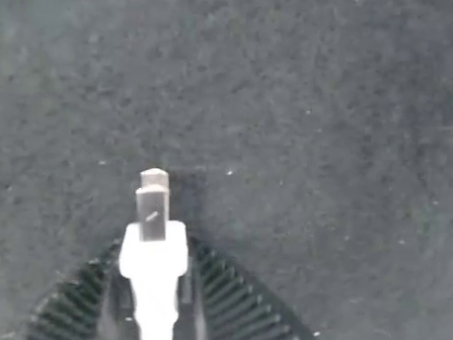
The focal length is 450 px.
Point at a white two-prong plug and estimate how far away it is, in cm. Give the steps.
Pixel: (154, 252)
Opposite edges: (119, 267), (177, 278)
Size in the image = √((177 − 119)² + (278 − 267)²) = 59 px
Real size ≈ 1.4 cm
Distance = focal length × real size / size in the image = 450 × 1.4 / 59 = 10.7 cm
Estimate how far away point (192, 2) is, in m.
0.095
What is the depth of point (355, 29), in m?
0.104
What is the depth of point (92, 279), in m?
0.104
